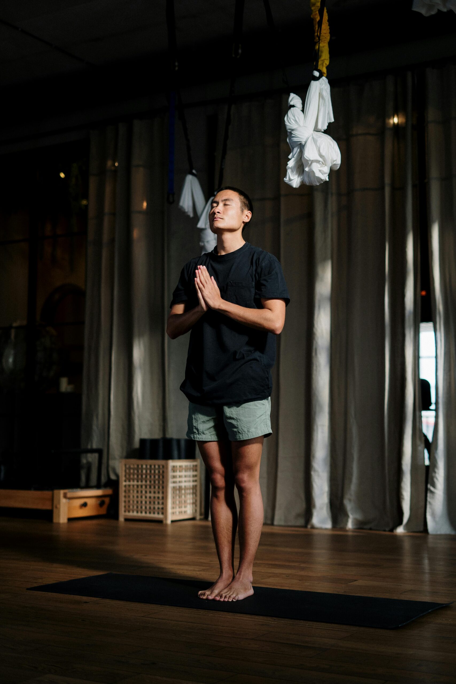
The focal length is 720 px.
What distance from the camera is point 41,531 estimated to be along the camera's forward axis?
4.04 m

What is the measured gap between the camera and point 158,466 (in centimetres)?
454

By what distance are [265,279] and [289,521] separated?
250 cm

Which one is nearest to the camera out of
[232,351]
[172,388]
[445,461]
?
[232,351]

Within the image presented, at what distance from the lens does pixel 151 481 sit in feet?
15.1

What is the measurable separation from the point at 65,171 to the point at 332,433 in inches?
125

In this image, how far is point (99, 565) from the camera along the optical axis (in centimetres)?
282

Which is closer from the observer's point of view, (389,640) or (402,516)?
(389,640)

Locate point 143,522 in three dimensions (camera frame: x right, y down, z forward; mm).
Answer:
(-533, 1137, 4520)

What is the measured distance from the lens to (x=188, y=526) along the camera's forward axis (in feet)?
14.0

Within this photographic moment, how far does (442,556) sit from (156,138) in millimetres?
3459

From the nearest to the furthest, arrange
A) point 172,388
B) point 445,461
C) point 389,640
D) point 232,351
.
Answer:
point 389,640, point 232,351, point 445,461, point 172,388

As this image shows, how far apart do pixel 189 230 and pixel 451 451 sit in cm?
227

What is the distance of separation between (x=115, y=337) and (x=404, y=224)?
7.03 feet

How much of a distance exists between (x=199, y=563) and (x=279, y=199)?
2.53 meters

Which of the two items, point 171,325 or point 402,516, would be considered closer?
point 171,325

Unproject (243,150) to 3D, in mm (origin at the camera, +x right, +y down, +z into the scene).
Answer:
(103, -1275, 4785)

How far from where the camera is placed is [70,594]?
2.22m

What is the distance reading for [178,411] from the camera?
4.90 m

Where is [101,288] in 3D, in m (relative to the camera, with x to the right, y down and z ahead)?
(-0.93, -0.39, 5.28)

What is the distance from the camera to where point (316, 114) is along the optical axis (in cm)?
282

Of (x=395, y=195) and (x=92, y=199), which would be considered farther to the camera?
(x=92, y=199)

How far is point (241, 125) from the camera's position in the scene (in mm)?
4801
